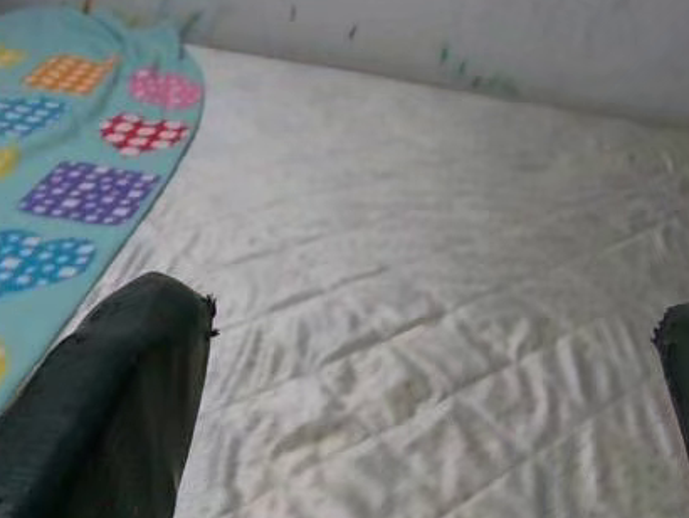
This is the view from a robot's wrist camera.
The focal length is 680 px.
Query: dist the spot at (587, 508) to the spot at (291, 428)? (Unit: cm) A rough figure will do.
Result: The distance is about 25 cm.
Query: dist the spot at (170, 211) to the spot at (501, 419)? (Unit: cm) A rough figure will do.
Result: The distance is about 46 cm.
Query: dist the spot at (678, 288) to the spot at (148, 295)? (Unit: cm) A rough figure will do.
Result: The distance is about 86 cm.
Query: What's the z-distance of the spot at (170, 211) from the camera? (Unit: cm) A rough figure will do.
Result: 83 cm or so.
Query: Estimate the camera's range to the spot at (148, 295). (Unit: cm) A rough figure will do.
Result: Roughly 9 cm.
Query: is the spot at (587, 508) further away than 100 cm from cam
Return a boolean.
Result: False
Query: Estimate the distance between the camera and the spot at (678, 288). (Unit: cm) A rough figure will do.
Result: The depth is 83 cm.
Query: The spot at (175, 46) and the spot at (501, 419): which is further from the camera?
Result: Farther: the spot at (175, 46)
